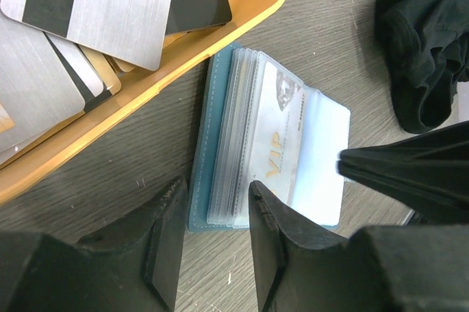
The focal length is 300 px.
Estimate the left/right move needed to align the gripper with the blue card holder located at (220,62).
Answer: Right 0.2 cm
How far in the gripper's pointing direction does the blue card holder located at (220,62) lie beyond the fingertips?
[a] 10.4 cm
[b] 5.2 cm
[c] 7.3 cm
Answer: [b] 5.2 cm
